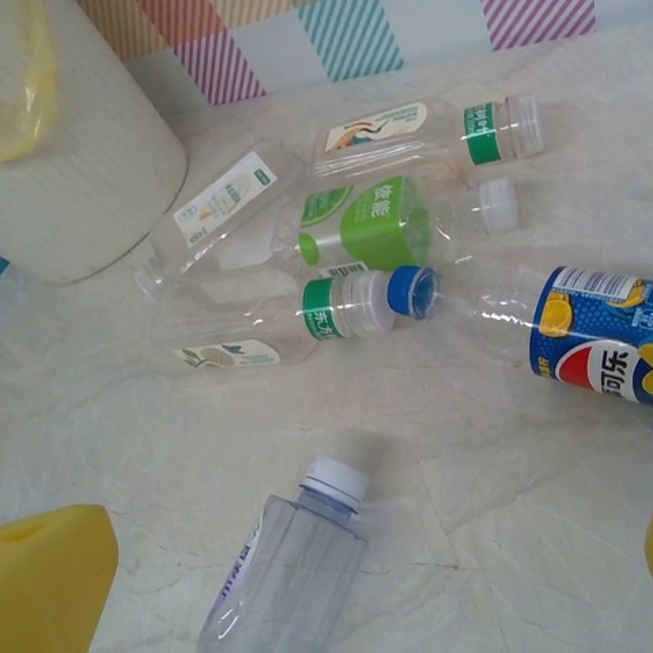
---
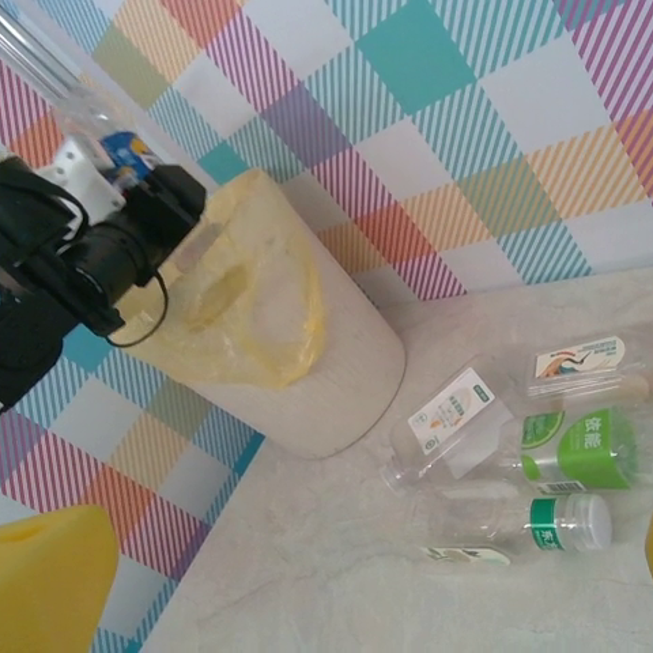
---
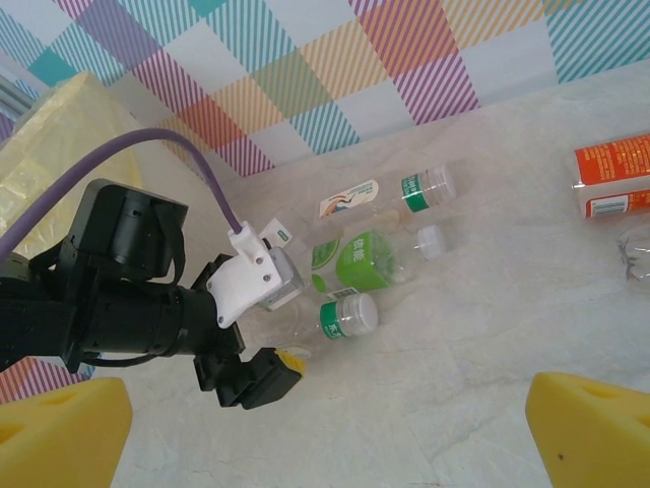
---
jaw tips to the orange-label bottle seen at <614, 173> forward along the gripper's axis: 226 millimeters.
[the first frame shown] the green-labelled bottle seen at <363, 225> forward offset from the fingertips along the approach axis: 262 millimeters.
